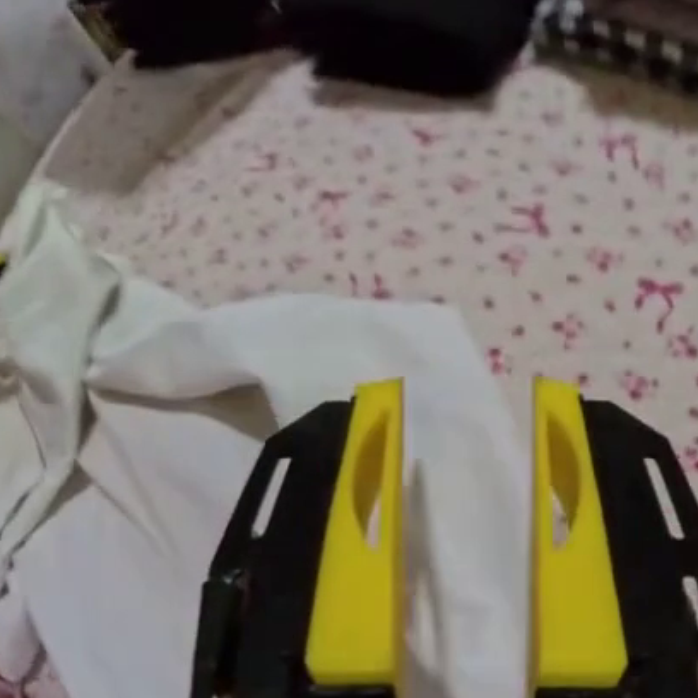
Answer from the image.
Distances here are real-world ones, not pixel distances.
The segment joining the point at x=495, y=79 and the point at x=502, y=339 has a length of 0.265 metres.
The segment joining the point at x=120, y=151 and the point at x=642, y=151 has a length of 0.663 metres.
The segment joining the point at x=555, y=52 and the point at x=165, y=161 has a length of 0.456 metres.
The point at x=642, y=151 has a depth from the camera of 0.303 metres.
Comparing how far the point at x=555, y=52 and the point at x=690, y=296 are from the camera, the farther is the point at x=555, y=52.
The point at x=495, y=79 appears at a camera distance of 0.392 metres.
